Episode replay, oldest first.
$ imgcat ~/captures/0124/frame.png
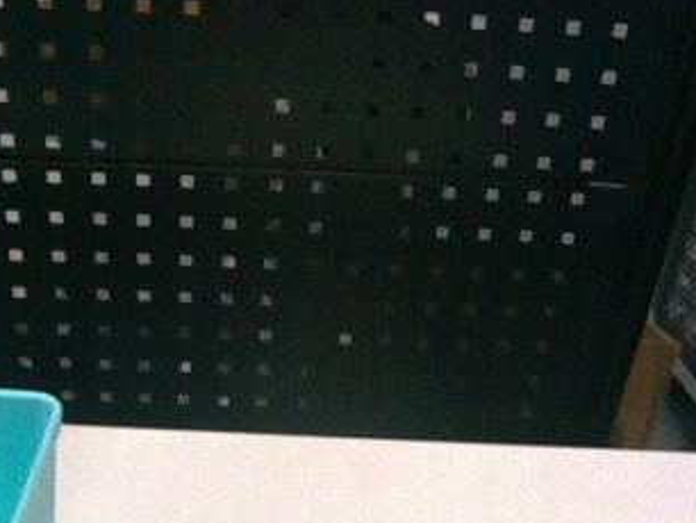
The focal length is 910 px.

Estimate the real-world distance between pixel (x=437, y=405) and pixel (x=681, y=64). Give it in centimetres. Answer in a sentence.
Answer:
distance from pixel (x=437, y=405) to pixel (x=681, y=64) is roughly 35.5cm
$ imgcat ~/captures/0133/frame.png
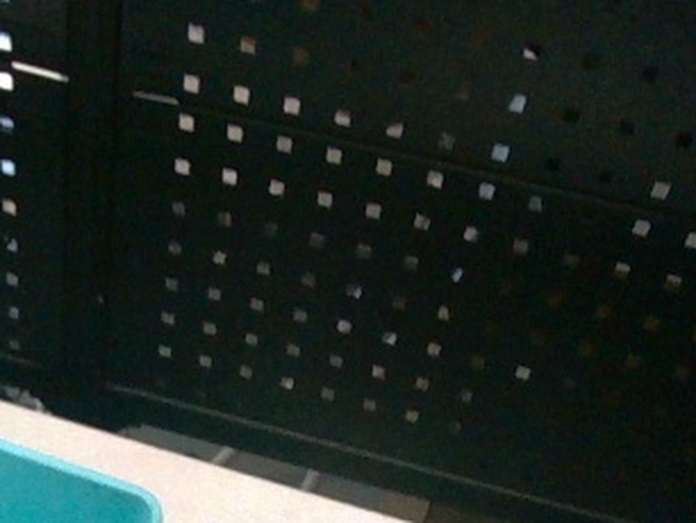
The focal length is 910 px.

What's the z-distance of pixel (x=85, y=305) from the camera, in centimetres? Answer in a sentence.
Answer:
Relative to the camera, pixel (x=85, y=305) sits at a depth of 77.2cm.
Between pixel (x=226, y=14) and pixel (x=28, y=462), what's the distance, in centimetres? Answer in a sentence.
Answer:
Measured in 3D, the distance from pixel (x=226, y=14) to pixel (x=28, y=462) is 39.1cm.
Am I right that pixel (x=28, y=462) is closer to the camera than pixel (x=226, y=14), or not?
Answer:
yes
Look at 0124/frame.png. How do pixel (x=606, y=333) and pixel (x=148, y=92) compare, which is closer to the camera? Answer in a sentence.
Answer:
Of the two, pixel (x=606, y=333) and pixel (x=148, y=92), the one nearest the camera is pixel (x=148, y=92).
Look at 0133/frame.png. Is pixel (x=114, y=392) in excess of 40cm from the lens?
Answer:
yes
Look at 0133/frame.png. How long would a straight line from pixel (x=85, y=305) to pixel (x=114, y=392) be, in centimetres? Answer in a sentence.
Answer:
Measured point to point, pixel (x=85, y=305) and pixel (x=114, y=392) are 9.6cm apart.
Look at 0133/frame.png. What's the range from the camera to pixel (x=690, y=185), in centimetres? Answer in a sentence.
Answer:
From where the picture was taken, pixel (x=690, y=185) is about 64.9cm away.
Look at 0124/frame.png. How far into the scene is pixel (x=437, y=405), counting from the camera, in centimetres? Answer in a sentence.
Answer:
Along the camera's viewing axis, pixel (x=437, y=405) is 87.9cm out.
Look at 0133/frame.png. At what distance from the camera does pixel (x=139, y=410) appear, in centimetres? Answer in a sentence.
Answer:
As far as I can tell, pixel (x=139, y=410) is 82.4cm from the camera.
